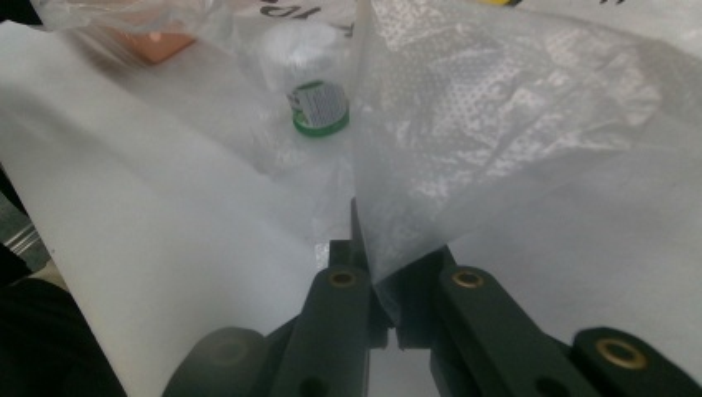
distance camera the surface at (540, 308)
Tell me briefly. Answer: Estimated at 14.6 cm.
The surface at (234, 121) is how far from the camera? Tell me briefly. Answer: Somewhere near 24.4 cm.
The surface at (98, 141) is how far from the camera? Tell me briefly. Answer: Somewhere near 26.5 cm.
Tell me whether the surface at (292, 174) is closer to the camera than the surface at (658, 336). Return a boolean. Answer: false
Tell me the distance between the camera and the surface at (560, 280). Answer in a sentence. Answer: The camera is 15.1 cm from the surface at (560, 280).
